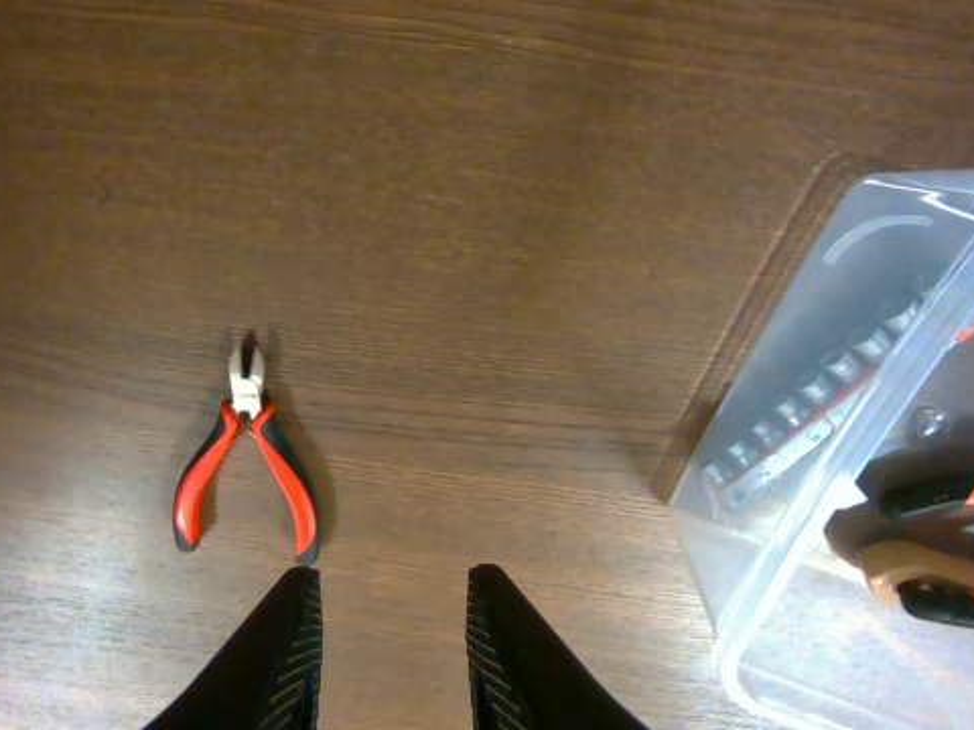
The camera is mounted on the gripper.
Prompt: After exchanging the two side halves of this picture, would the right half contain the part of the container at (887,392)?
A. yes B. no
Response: B. no

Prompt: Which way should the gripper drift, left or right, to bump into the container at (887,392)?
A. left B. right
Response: B. right

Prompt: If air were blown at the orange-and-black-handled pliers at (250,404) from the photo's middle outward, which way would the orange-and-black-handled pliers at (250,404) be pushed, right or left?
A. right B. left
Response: B. left

